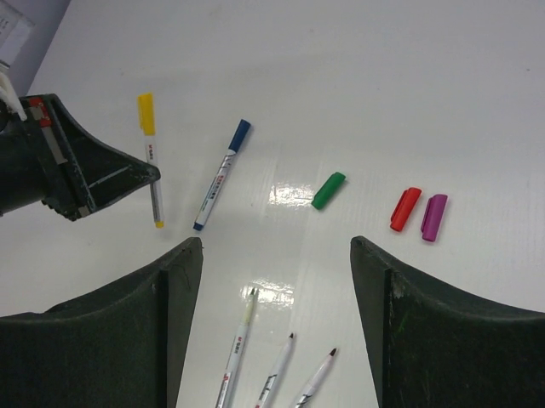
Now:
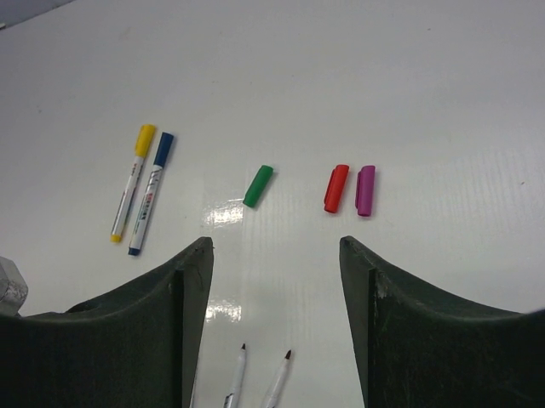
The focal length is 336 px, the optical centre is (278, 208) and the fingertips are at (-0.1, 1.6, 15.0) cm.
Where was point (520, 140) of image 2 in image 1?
out of view
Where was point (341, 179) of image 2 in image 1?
[411, 201]
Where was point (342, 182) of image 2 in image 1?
[412, 204]
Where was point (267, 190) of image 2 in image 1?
[336, 196]
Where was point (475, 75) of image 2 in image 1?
out of view
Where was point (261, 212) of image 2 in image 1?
[326, 216]
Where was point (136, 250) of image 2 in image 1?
[200, 225]
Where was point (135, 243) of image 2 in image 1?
[201, 219]
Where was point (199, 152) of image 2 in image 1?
[274, 145]
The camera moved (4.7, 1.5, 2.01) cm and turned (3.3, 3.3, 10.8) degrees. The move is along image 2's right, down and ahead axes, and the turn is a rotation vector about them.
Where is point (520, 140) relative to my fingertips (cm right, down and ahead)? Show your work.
Same point in image 1: out of view, so can't triangulate
Depth by eye: about 24.8 cm
Right of the camera: about 18.2 cm
Down from the camera: about -5.1 cm
Offset = (right, down, depth) - fingertips = (18.2, -5.1, 24.8) - (-0.1, 1.6, 15.0) = (18.3, -6.7, 9.8) cm
Between the fingers? no
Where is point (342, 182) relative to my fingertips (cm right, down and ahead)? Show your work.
Same point in image 1: (412, 204)
Lens distortion: small
With the camera's turn undone = (412, 204) rotated by (-3.3, -3.3, -10.8) degrees = (389, 200)
Disparity in x = 389 - 342 = 47 px
Pixels from centre = 389 - 278 = 111 px
Depth = (focal length * move right - pixels from centre * move ahead) / disparity = (336 * 4.7 - 111 * 2.01) / 47 = (1579.2 - 223.11) / 47 = 1356.09 / 47 = 28.9 cm
Right of the camera = (x - centre x) * depth / focal length = (342 - 278) * 28.9 / 336 = 5.5 cm
Down from the camera = (y - centre y) * depth / focal length = (182 - 208) * 28.9 / 336 = -2.2 cm
Offset = (right, down, depth) - fingertips = (5.5, -2.2, 28.9) - (-0.1, 1.6, 15.0) = (5.6, -3.8, 13.9) cm
Between the fingers? no
